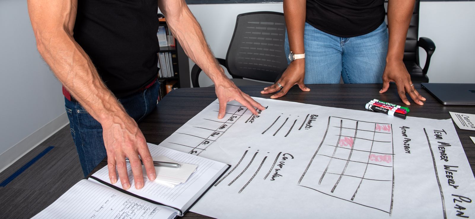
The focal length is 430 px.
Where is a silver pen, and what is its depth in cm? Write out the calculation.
Position in the image: (161, 163)
Edge pixels: (125, 160), (180, 166)
Apparent size = √((180 - 125)² + (166 - 160)²) = 55 px
Actual size ≈ 12.6 cm
Distance = focal length · actual size / apparent size = 430 · 12.6 / 55 = 98.5 cm
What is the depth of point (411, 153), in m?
1.009
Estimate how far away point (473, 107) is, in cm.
124.8
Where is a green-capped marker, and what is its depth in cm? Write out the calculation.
Position in the image: (392, 104)
Edge pixels: (373, 99), (408, 109)
Apparent size = √((408 - 373)² + (109 - 99)²) = 36 px
Actual size ≈ 10.5 cm
Distance = focal length · actual size / apparent size = 430 · 10.5 / 36 = 125.4 cm
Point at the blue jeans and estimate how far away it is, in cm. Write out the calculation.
Position in the image: (344, 56)
Edge pixels: (286, 53), (385, 56)
Apparent size = √((385 - 286)² + (56 - 53)²) = 99 px
Actual size ≈ 36.8 cm
Distance = focal length · actual size / apparent size = 430 · 36.8 / 99 = 159.8 cm
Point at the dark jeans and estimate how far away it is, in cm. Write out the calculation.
Position in the image: (94, 128)
Edge pixels: (76, 144), (159, 85)
Apparent size = √((159 - 76)² + (144 - 85)²) = 102 px
Actual size ≈ 29.4 cm
Distance = focal length · actual size / apparent size = 430 · 29.4 / 102 = 123.9 cm
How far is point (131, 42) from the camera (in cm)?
121.7
